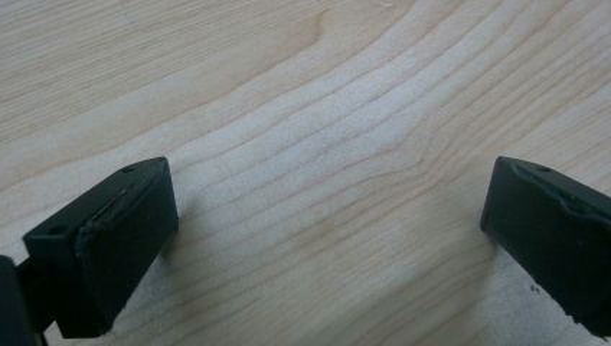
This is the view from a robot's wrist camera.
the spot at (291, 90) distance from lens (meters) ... 0.116
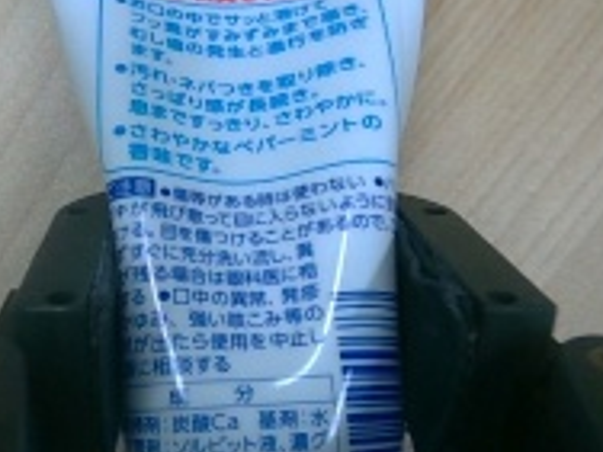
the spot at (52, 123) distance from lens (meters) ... 0.115
